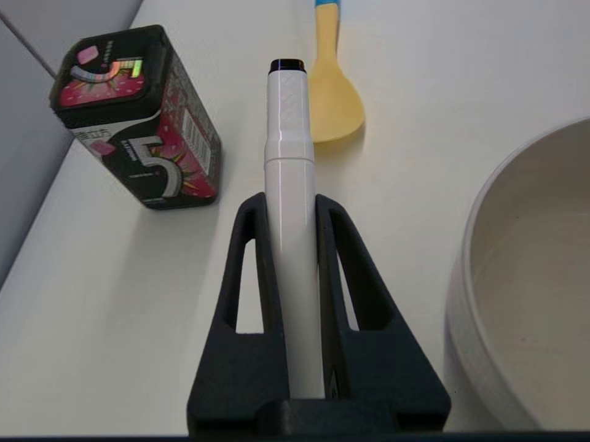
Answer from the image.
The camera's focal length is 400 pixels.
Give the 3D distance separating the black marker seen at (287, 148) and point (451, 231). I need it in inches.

approx. 3.7in

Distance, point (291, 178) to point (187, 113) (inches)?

approx. 3.0in

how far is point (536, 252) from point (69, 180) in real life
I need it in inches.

approx. 10.0in

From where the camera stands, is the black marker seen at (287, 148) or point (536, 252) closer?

the black marker seen at (287, 148)

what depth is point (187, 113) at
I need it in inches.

approx. 6.7in

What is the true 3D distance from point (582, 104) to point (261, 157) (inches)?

approx. 6.1in

